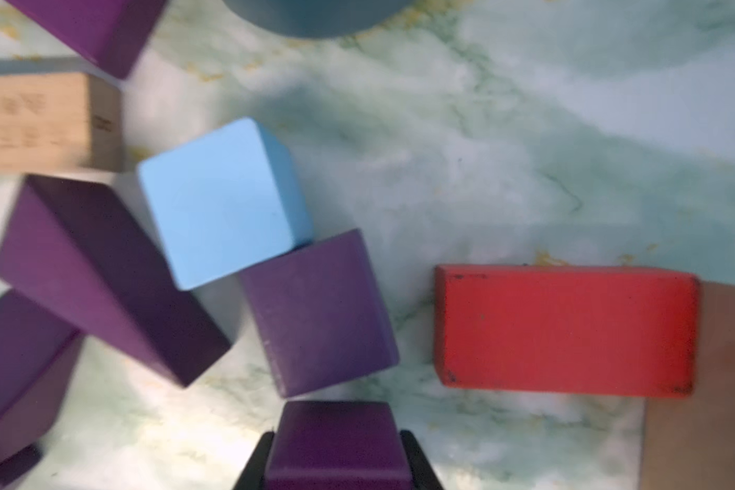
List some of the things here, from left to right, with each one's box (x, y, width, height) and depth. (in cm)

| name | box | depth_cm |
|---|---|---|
| light blue cube | [138, 118, 175, 172] | 8.1 |
| red rectangular block | [434, 265, 266, 132] | 8.9 |

